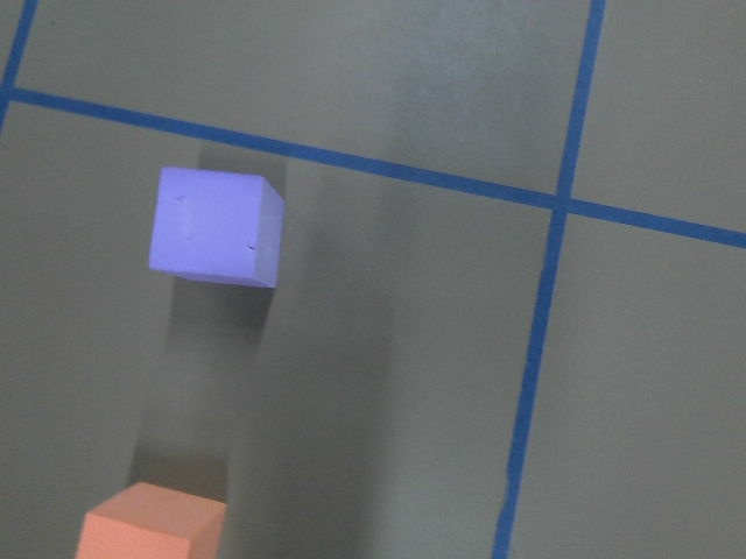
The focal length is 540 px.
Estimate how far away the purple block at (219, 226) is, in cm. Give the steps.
Real span ~ 7.7 cm
Opposite edges: (155, 219), (280, 234)
Apparent span = sqrt((280 - 155)**2 + (234 - 219)**2) = 126 px
Depth = focal length * real span / apparent span = 540 * 7.7 / 126 = 33.0 cm
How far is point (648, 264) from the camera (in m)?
0.358
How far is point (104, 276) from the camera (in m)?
0.369
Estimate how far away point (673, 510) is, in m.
0.342
